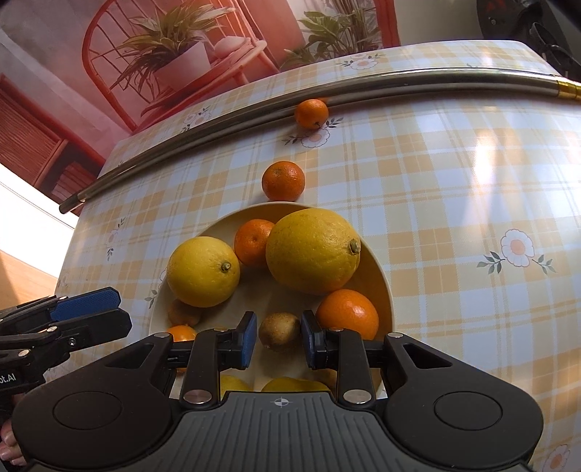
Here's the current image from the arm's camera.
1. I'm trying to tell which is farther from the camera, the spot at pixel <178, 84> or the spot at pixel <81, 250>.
The spot at pixel <178, 84>.
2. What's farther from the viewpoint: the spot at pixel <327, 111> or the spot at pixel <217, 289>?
Probably the spot at pixel <327, 111>.
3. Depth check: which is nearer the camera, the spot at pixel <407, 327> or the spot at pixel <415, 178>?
The spot at pixel <407, 327> is the nearer one.
